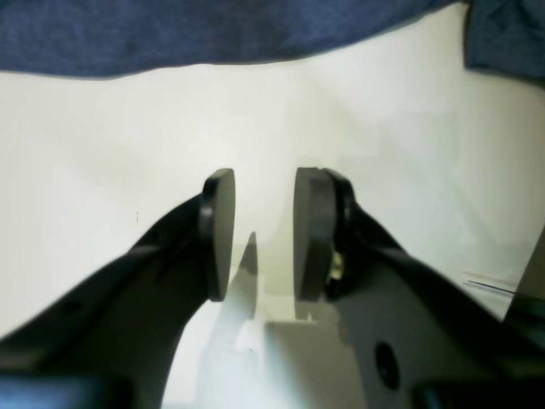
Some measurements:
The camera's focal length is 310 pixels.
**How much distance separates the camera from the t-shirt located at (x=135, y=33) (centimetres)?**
18.5 centimetres

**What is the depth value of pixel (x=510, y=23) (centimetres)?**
19.1 centimetres

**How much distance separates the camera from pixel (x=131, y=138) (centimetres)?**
18.1 centimetres

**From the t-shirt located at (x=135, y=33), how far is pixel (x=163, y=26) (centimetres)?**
1.7 centimetres

